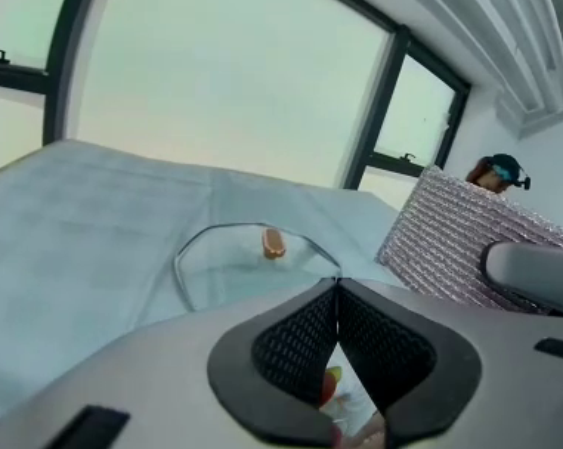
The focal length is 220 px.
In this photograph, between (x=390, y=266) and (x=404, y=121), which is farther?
(x=404, y=121)

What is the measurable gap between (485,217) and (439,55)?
174.0 centimetres

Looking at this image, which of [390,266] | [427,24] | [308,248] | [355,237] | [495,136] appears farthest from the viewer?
[495,136]

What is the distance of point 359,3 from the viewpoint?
30.97 inches

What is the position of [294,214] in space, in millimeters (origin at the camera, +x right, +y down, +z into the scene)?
(38, -28, 667)

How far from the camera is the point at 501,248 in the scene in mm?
87

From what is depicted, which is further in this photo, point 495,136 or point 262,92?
point 495,136

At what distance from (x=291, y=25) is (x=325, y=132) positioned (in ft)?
2.089

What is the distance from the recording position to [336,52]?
0.977 meters

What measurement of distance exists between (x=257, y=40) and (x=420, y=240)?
1197mm

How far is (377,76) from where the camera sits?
1.074 m

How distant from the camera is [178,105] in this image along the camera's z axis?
976mm

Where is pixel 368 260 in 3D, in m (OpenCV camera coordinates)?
(0.207, 0.095, 0.523)

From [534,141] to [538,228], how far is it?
277.9 centimetres

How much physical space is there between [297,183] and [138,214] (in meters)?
0.623

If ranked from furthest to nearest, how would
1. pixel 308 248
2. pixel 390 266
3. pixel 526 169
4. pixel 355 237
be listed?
pixel 526 169 > pixel 355 237 > pixel 308 248 > pixel 390 266

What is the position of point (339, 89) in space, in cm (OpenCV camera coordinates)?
(31.1, -78.2, 109.9)

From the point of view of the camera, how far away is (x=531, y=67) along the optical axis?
0.703 meters

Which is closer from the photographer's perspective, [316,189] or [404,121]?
[316,189]

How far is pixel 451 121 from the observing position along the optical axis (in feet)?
4.421

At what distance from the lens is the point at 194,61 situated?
34.68 inches

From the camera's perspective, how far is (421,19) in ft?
2.368

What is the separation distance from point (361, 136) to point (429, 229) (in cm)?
129.0
